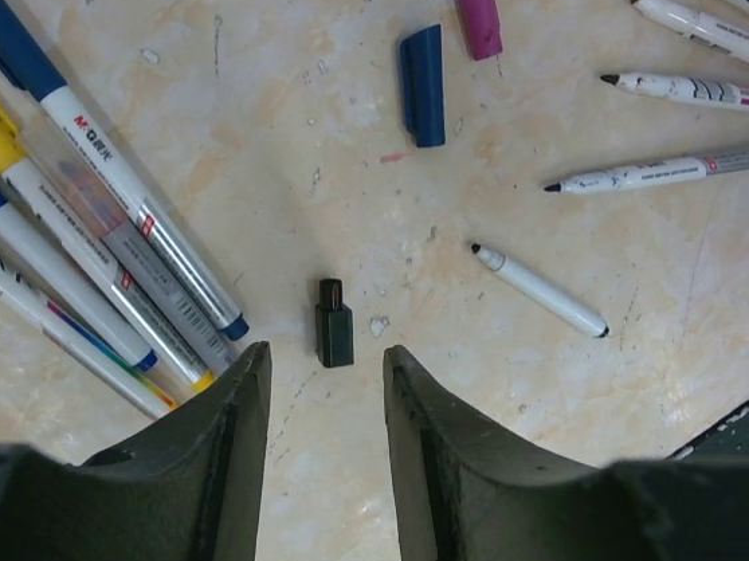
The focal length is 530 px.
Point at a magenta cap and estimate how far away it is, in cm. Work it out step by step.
Location: (477, 7)
Edge pixels: (460, 15), (495, 7)
Size in the image = √((495 − 460)² + (15 − 7)²) = 36 px
Actual size ≈ 1.2 cm
Depth = focal length × actual size ÷ size in the image = 530 × 1.2 ÷ 36 = 17.7 cm
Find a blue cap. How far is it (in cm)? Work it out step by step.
Location: (423, 67)
Edge pixels: (419, 30), (423, 147)
Size in the image = √((423 − 419)² + (147 − 30)²) = 117 px
Actual size ≈ 4.0 cm
Depth = focal length × actual size ÷ size in the image = 530 × 4.0 ÷ 117 = 18.1 cm
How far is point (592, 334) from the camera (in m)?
0.24
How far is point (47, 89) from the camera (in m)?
0.16
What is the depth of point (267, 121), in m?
0.18
